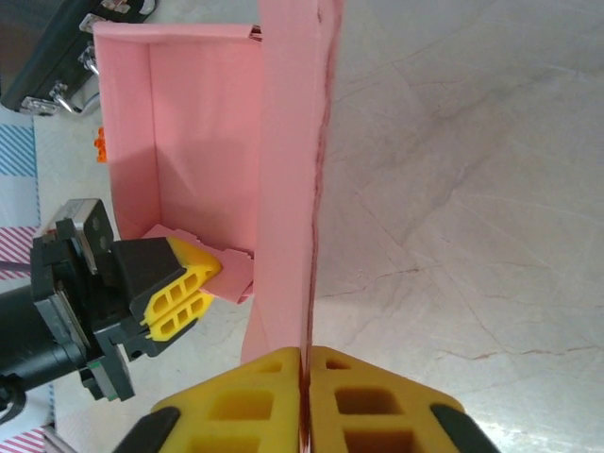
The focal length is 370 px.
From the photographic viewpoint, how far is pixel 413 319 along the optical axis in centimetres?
20.8

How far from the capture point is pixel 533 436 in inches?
6.83

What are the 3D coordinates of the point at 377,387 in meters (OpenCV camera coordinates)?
(0.015, 0.030, 0.070)

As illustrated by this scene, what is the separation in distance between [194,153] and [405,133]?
13.6 centimetres

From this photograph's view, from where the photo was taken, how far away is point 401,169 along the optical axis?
0.686 ft

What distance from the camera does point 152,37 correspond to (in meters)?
0.202

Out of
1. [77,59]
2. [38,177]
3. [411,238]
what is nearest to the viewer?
[411,238]

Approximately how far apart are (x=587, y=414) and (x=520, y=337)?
3.8 centimetres

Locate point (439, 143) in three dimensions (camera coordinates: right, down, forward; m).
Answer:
(0.075, -0.044, 0.195)

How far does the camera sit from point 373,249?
22.3cm

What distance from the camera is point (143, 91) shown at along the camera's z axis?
237 mm

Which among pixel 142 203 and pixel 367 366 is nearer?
pixel 367 366

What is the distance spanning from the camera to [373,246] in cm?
22.3

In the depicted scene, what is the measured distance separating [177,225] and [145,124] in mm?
75

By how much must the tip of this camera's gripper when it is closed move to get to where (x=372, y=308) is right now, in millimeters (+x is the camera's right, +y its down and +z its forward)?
(44, 14, 132)

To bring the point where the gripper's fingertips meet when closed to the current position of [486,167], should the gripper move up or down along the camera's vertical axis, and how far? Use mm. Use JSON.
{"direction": "up", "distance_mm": 65}

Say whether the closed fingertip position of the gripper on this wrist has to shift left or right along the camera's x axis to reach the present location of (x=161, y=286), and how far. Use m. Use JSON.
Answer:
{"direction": "left", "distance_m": 0.080}

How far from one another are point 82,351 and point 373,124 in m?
0.208

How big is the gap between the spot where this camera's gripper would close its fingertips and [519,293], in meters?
0.132

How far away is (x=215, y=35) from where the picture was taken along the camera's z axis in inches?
7.33

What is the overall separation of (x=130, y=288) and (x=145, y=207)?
0.082 metres

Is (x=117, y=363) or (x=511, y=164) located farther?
(x=117, y=363)

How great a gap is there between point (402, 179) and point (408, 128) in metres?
0.028

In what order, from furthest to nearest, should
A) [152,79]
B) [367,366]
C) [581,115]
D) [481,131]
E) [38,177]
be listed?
[38,177] > [152,79] > [481,131] > [581,115] > [367,366]

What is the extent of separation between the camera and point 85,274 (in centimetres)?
21.0

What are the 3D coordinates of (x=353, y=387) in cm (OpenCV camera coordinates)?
(1.1, 3.1, 7.1)

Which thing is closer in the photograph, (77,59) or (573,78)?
(573,78)
